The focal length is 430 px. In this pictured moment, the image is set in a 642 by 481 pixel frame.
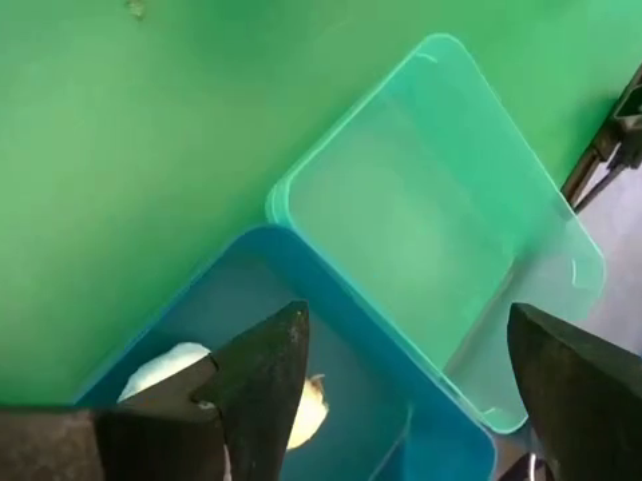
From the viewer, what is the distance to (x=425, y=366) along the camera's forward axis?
0.20 meters

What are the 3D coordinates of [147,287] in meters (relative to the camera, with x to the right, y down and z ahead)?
(-0.082, 0.023, 0.214)

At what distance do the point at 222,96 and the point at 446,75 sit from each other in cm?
11.7

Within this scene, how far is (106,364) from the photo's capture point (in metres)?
0.20

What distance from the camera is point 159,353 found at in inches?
8.54

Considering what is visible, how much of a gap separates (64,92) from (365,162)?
15.4cm

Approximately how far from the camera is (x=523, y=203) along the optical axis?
0.26 metres

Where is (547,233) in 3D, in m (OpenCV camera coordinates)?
(0.148, -0.005, 0.270)

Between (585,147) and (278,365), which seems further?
(585,147)

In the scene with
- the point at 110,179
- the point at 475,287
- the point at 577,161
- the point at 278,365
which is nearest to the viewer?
the point at 278,365

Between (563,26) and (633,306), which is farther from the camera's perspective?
(633,306)

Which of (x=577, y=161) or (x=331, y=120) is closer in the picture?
(x=331, y=120)

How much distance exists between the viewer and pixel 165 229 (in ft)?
0.71

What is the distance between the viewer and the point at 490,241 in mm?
300

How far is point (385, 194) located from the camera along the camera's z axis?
0.872ft

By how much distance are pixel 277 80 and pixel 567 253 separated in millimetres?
210

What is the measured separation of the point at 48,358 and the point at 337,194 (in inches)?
6.34

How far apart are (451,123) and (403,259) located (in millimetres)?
87

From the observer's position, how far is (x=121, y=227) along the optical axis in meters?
0.21

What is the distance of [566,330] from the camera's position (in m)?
0.08

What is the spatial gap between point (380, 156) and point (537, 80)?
160mm

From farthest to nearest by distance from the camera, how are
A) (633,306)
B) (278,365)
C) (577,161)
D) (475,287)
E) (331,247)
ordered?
1. (633,306)
2. (577,161)
3. (475,287)
4. (331,247)
5. (278,365)

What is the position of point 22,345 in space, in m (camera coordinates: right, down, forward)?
(-0.127, 0.045, 0.193)
